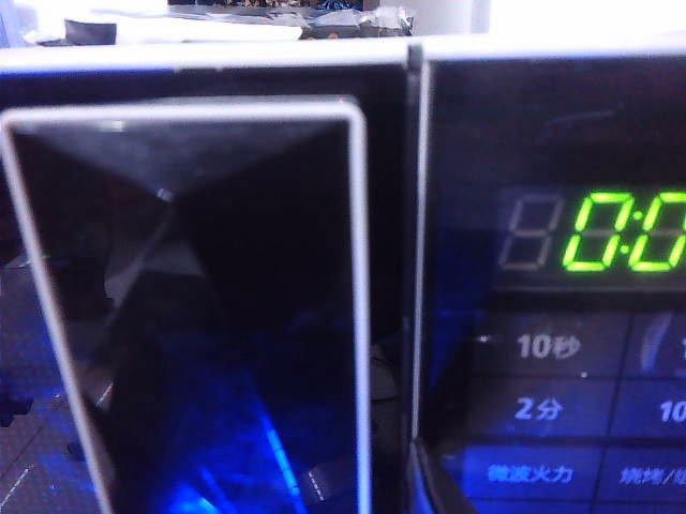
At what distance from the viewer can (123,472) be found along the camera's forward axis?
2.49 inches

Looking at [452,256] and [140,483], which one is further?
[452,256]

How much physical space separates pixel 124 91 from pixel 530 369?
3.45 inches

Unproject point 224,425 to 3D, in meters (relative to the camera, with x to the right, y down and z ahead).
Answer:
(-0.015, 0.021, 0.061)

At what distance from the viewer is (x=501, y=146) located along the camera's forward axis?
80 millimetres

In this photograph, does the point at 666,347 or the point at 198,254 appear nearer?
the point at 198,254

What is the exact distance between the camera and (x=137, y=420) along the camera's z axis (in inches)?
2.38

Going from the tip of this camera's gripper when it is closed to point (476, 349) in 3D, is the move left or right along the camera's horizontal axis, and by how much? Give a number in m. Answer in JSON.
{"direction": "right", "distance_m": 0.033}

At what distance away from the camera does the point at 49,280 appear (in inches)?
2.11

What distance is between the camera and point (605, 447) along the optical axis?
10.0 centimetres

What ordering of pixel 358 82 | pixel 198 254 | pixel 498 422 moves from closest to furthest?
pixel 198 254 < pixel 358 82 < pixel 498 422

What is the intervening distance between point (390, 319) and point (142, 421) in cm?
4.6

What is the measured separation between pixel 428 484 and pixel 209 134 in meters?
0.06

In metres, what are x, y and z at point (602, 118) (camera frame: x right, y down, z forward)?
(0.040, -0.022, 0.077)

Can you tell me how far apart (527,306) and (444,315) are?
0.050 ft

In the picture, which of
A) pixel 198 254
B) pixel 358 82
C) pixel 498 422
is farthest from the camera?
pixel 498 422

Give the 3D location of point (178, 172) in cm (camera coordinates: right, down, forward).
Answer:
(-1.8, -0.8, 5.0)

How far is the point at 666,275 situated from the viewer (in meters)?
0.09

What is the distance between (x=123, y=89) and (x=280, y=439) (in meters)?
0.06

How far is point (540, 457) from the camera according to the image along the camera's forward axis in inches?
4.01

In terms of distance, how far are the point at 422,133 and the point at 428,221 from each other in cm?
1.5

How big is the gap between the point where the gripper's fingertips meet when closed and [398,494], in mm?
27

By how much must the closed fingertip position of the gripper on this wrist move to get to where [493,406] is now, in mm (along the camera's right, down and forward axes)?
(38, -7, 2)

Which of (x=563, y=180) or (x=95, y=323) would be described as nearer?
(x=95, y=323)

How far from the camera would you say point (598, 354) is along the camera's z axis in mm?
92

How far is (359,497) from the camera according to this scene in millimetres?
66
